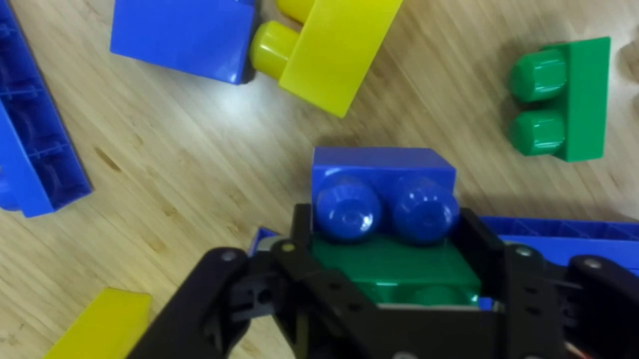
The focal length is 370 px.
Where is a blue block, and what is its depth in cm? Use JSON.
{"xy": [187, 35], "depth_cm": 17.3}
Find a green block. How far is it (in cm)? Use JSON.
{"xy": [560, 74], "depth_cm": 19.0}
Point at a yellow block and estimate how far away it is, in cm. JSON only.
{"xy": [105, 332], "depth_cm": 21.2}
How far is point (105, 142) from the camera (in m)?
0.218
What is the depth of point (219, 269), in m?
0.105
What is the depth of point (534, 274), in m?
0.102
